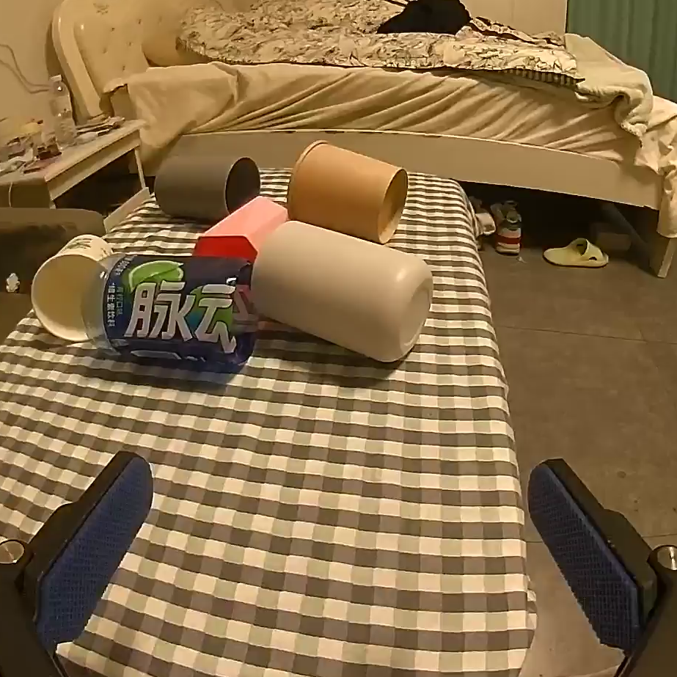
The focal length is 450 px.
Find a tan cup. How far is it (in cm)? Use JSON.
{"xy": [340, 190], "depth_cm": 37.5}
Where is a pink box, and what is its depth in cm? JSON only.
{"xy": [234, 236], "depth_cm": 30.2}
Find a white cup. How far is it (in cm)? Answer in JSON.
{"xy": [59, 282], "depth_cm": 28.5}
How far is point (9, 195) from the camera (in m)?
0.850
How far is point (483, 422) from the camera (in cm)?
24.7
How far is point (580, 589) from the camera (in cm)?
7.5
